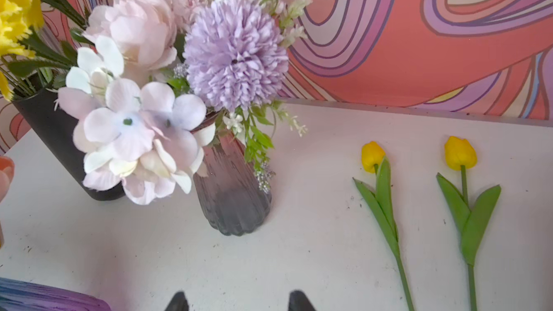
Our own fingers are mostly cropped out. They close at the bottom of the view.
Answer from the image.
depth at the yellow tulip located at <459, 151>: 39 cm
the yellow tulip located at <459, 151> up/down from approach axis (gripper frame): down: 9 cm
